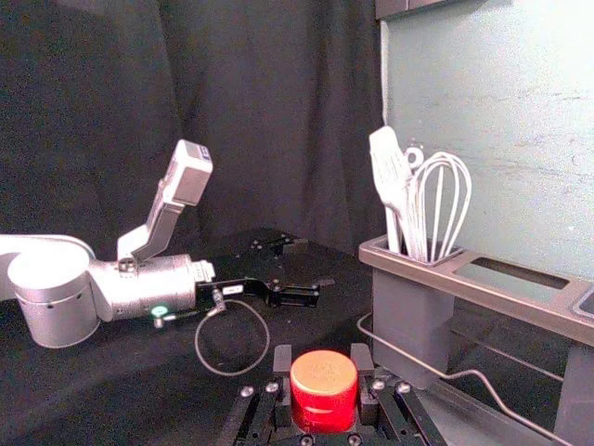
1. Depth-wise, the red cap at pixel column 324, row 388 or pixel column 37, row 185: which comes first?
The nearer one is the red cap at pixel column 324, row 388.
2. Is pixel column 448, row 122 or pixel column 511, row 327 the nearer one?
Pixel column 511, row 327, by the look of it.
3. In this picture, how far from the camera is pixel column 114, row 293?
About 0.330 metres from the camera.
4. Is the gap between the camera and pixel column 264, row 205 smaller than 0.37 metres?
No
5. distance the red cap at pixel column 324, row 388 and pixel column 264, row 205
0.785 metres or so.
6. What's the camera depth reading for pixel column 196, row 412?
About 0.363 metres.
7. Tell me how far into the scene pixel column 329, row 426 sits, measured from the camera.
Looks like 0.134 metres.
